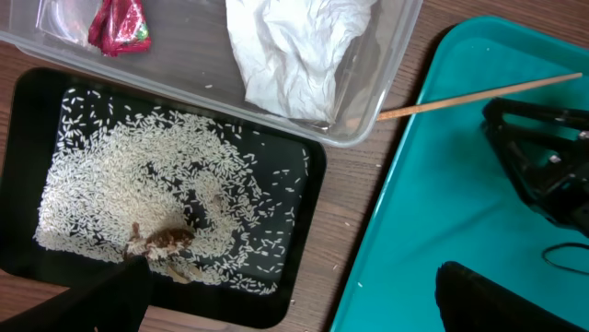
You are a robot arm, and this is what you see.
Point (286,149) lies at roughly 29.7 centimetres from the camera.
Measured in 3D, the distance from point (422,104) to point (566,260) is 23.5 centimetres.
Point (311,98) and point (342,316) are 23.0 centimetres apart.
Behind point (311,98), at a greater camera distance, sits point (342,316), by 4.2 centimetres.
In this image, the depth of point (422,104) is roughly 29.1 centimetres.
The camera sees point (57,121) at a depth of 28.6 centimetres.
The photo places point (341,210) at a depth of 31.0 centimetres.
